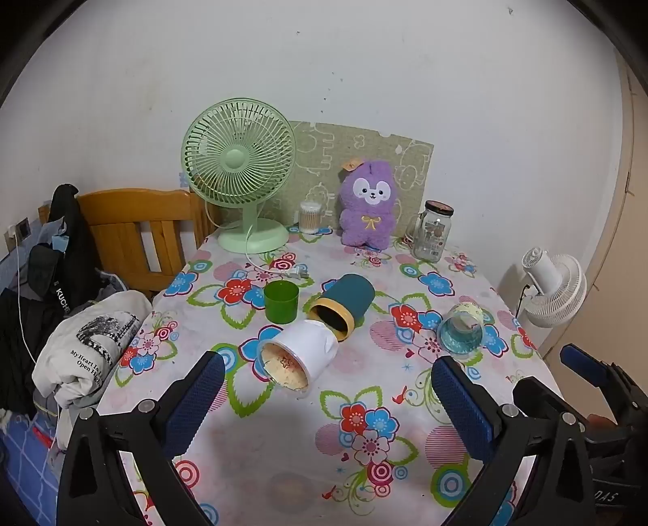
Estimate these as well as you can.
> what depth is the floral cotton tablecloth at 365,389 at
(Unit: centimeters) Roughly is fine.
29 cm.
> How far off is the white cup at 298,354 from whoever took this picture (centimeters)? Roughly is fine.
24 cm.
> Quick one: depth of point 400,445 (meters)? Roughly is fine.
0.22 m.
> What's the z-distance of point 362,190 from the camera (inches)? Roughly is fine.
22 in.
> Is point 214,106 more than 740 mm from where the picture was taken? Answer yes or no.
No.
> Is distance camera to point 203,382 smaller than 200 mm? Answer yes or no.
Yes.
